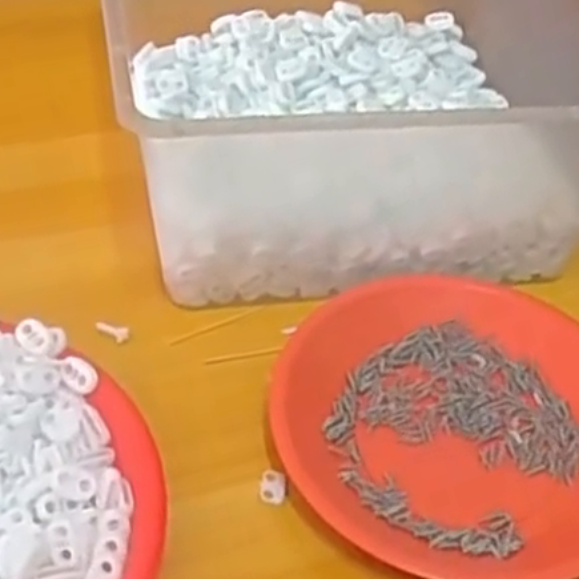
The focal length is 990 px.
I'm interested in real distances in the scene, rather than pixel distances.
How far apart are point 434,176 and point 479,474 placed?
18.4cm

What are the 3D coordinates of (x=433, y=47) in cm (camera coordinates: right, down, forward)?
(10.4, -17.5, 71.7)

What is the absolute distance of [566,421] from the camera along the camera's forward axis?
0.529m

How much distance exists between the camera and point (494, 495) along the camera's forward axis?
0.495 metres

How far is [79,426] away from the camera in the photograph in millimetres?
483

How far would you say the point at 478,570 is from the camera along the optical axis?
0.454 meters

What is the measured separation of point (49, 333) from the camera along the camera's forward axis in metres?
0.497

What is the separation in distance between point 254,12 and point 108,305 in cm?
25.8

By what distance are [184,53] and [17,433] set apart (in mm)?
318

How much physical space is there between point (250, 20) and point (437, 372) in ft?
0.990

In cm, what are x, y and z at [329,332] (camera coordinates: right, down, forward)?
(2.1, 2.3, 53.0)

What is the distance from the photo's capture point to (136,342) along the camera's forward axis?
552 mm

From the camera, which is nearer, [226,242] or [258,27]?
[226,242]

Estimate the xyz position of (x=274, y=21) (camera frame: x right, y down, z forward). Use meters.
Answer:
(-0.010, -0.188, 0.701)

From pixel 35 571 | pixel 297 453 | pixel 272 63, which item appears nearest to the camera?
pixel 35 571

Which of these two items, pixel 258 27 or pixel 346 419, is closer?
pixel 346 419

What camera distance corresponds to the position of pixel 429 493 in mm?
494

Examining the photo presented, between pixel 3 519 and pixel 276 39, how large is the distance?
0.390 meters

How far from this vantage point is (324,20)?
2.326 feet

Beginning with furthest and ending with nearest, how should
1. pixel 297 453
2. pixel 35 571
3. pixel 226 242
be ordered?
pixel 226 242 > pixel 297 453 > pixel 35 571

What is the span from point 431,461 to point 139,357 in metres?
0.169

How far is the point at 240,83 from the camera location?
0.662 metres
